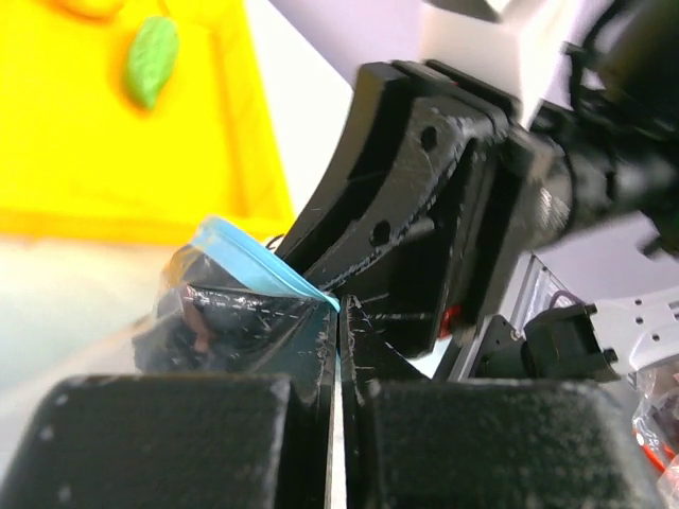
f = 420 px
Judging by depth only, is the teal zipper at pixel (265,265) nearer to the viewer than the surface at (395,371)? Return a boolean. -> false
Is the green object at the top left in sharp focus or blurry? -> Blurry
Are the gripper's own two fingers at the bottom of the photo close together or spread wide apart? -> Close together
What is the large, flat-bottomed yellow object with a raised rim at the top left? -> It is a yellow tray or shallow bin.
